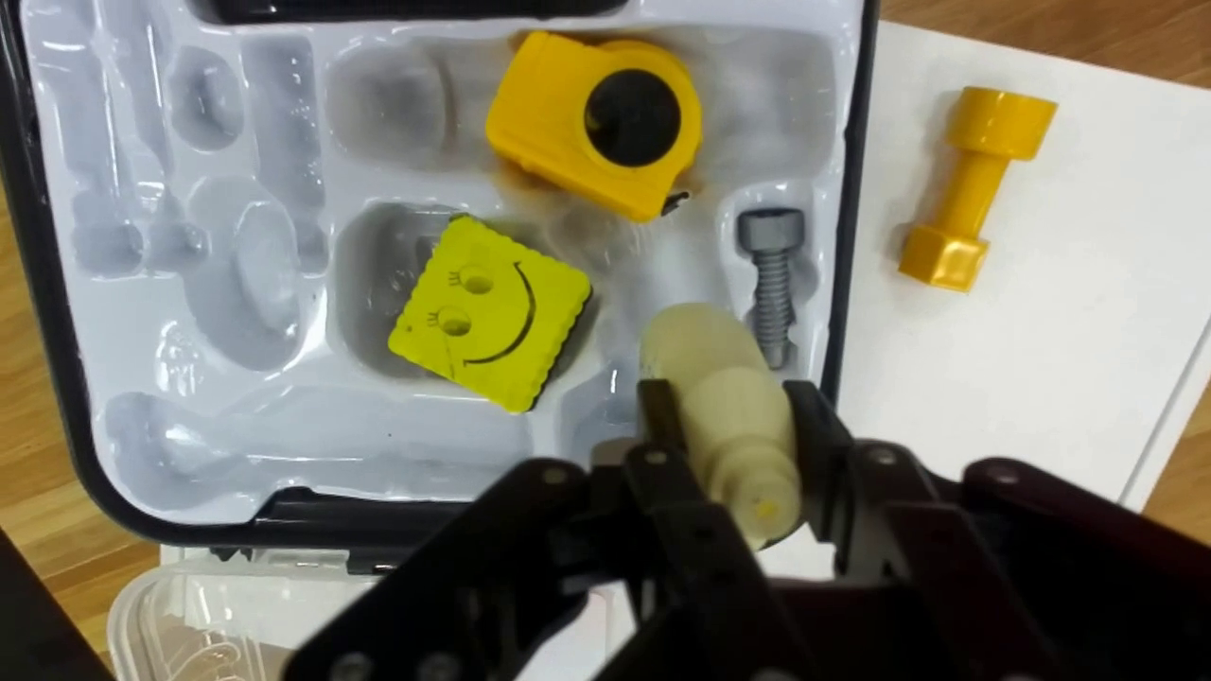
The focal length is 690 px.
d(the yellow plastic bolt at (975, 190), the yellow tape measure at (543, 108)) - 6 inches
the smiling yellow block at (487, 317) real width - 2 inches
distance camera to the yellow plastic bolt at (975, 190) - 10 inches
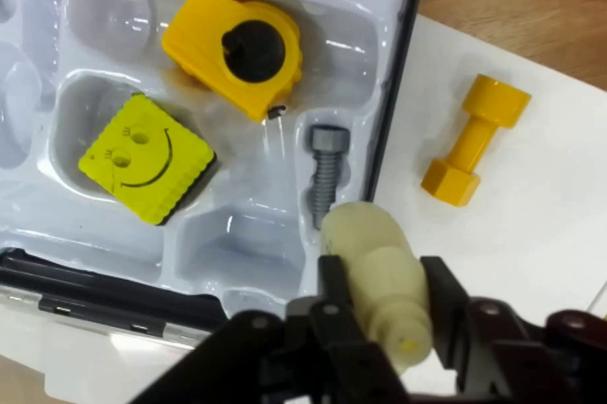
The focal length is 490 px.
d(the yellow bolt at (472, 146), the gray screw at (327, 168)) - 3 inches
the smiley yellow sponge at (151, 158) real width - 2 inches
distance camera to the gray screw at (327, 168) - 10 inches
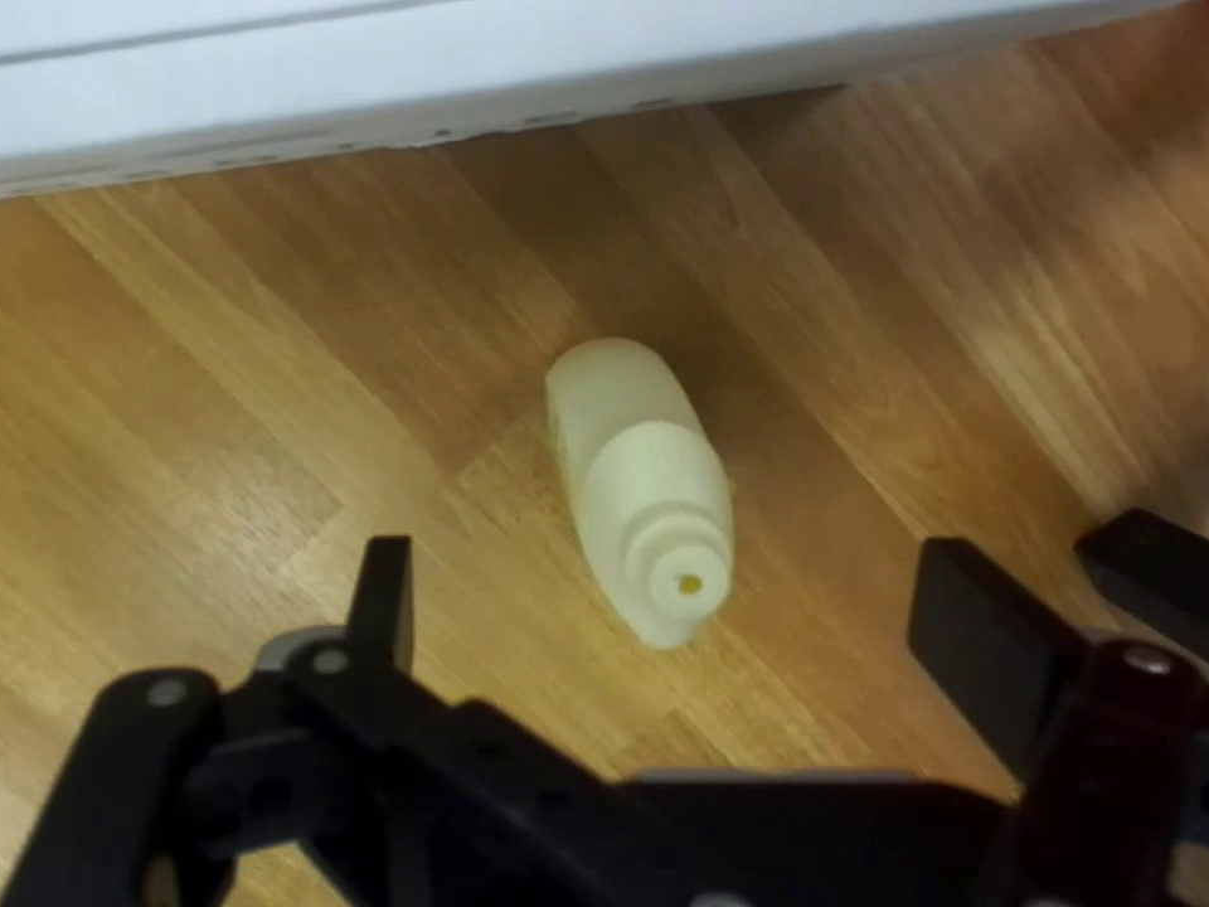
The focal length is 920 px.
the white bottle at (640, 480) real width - 1 inch
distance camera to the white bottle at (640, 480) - 6 inches
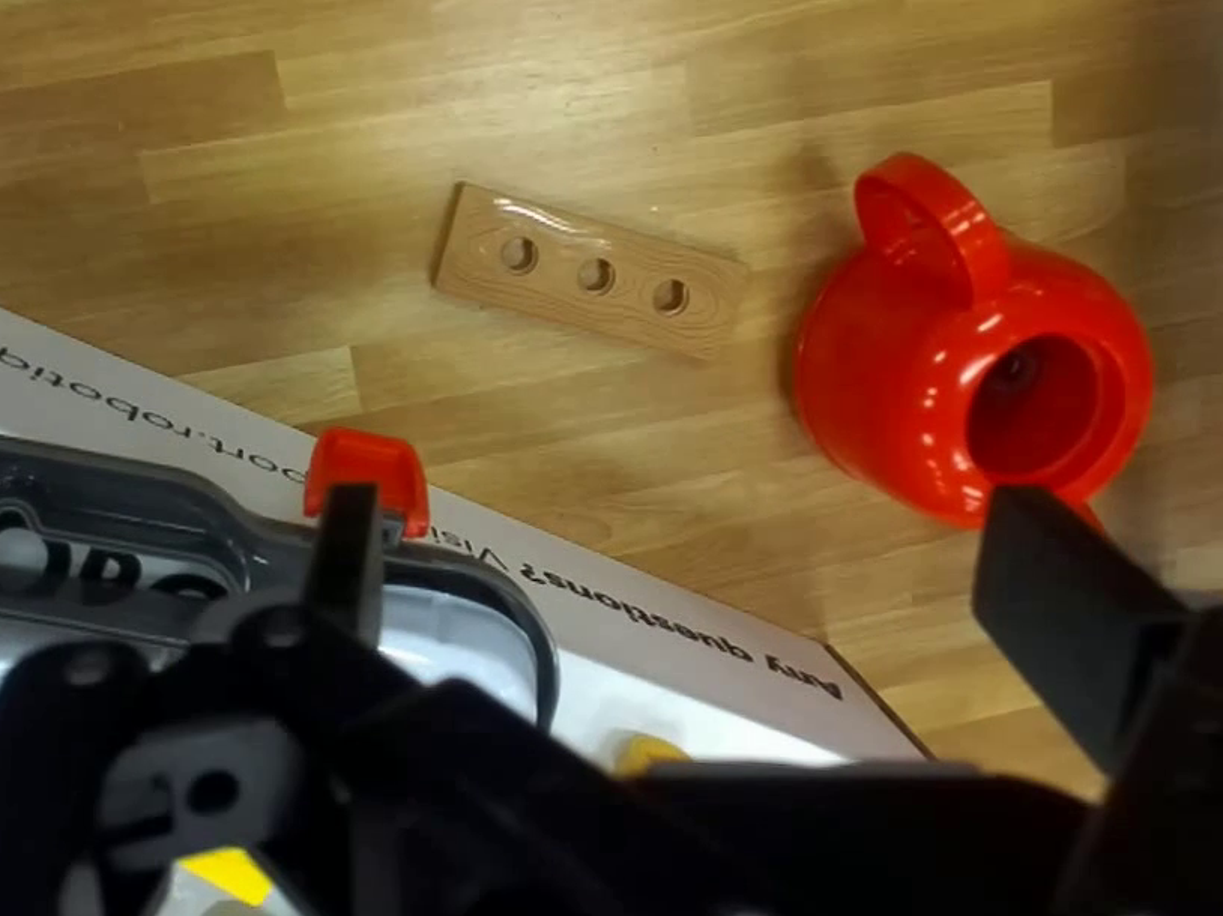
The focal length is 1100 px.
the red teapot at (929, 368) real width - 5 inches
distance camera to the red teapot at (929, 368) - 14 inches
